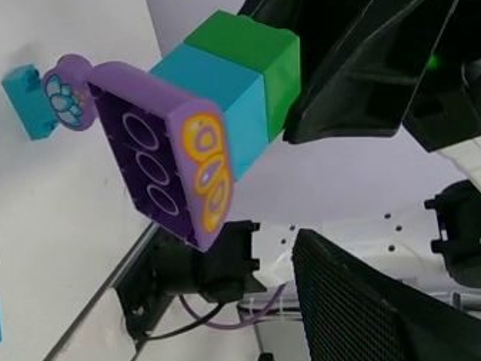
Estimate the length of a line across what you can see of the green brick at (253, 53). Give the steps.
Physical size ~ 3.7 cm
Endpoints: (217, 12), (294, 100)
Size in the image = sqrt((294 - 217)**2 + (100 - 12)**2) = 117 px
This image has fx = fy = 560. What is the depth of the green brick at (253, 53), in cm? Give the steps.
Depth = focal length * physical size / size in the image = 560 * 3.7 / 117 = 17.7 cm
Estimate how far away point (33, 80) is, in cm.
51.1
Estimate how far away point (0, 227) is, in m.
0.477
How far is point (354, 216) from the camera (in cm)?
91.4
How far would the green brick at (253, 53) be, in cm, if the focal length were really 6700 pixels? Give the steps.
Depth = focal length * physical size / size in the image = 6700 * 3.7 / 117 = 211.9 cm
